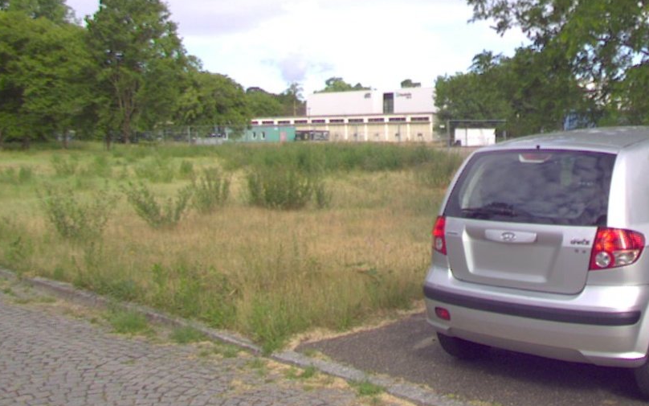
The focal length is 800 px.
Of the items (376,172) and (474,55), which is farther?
(376,172)

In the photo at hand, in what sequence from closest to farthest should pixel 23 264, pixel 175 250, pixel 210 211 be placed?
pixel 23 264, pixel 175 250, pixel 210 211

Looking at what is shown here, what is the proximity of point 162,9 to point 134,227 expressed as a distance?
48.2 m

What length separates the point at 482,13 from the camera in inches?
453

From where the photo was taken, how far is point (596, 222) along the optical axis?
4098 millimetres

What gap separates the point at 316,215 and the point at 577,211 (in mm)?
9860

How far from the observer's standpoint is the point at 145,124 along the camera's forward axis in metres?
58.0

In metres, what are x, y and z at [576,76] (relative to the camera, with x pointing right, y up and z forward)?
(2.95, 1.42, 9.00)

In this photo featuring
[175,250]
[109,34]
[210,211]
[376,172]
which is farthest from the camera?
[109,34]

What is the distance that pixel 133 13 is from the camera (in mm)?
57224

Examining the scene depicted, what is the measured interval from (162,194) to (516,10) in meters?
11.5

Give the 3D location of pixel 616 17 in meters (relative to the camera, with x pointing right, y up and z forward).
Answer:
(2.85, 1.75, 7.38)

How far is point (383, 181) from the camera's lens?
2217 centimetres

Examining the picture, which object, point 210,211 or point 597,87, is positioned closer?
point 597,87

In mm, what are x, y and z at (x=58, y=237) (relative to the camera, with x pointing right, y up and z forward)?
(-3460, -401, 11630)

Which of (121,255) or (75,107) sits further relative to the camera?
(75,107)

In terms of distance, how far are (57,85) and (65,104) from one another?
2921 mm

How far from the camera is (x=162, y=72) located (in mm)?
55788

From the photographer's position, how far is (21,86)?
65558mm

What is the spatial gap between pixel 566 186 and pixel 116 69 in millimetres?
56069

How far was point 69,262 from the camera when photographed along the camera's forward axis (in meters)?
9.84

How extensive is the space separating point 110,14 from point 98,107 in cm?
630

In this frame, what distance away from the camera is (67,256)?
34.4 ft
